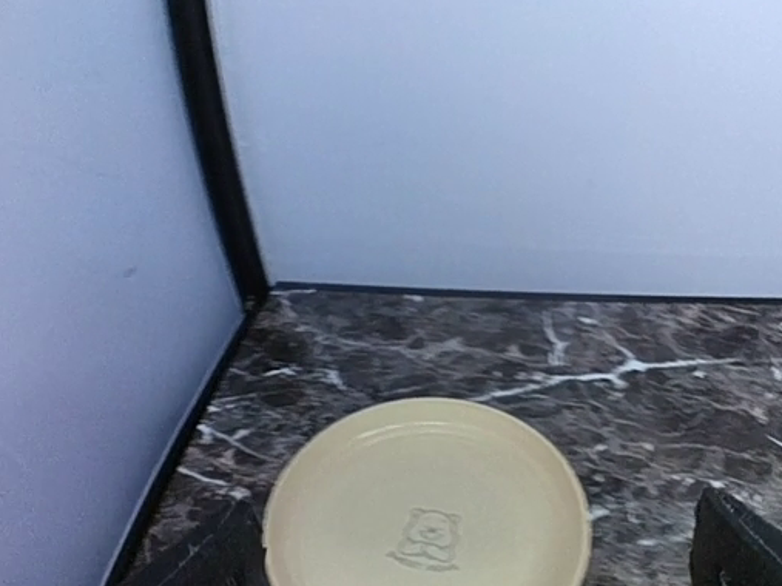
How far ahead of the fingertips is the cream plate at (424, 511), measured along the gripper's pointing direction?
It's 16.0cm.

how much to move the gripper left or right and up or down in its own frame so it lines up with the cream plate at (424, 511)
You'd move 3.0cm to the left and 19.5cm down.

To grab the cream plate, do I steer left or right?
Left, no doubt.

